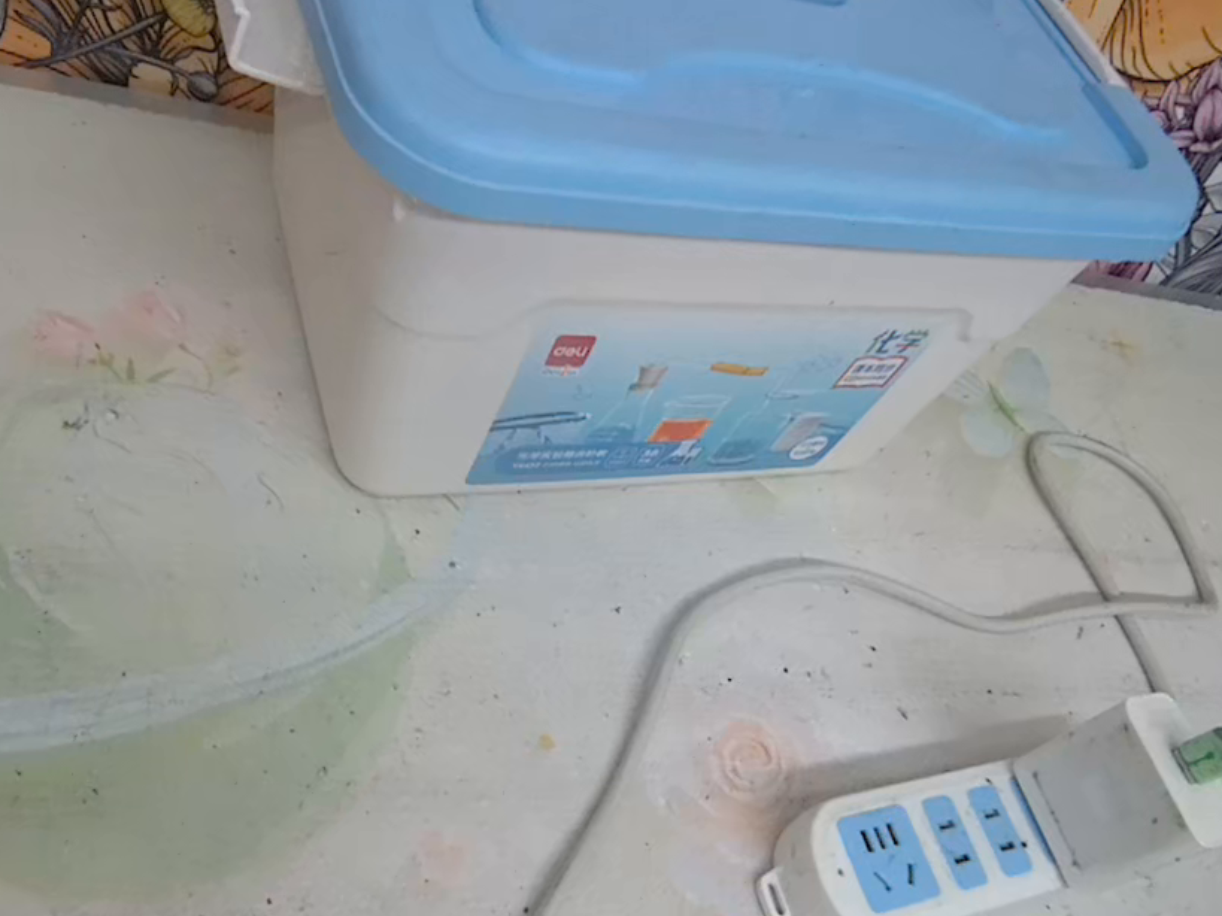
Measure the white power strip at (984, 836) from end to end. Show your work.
Physical size ~ 15.8 cm
Endpoints: (762, 911), (1181, 770)
Size in the image = sqrt((1181 - 762)**2 + (911 - 770)**2) = 442 px
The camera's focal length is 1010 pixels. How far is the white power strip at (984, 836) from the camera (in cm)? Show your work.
Depth = focal length * physical size / size in the image = 1010 * 15.8 / 442 = 36.1 cm
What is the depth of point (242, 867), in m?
0.323
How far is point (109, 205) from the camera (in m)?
0.441
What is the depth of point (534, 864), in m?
0.354
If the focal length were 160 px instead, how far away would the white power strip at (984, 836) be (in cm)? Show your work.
Depth = focal length * physical size / size in the image = 160 * 15.8 / 442 = 5.7 cm
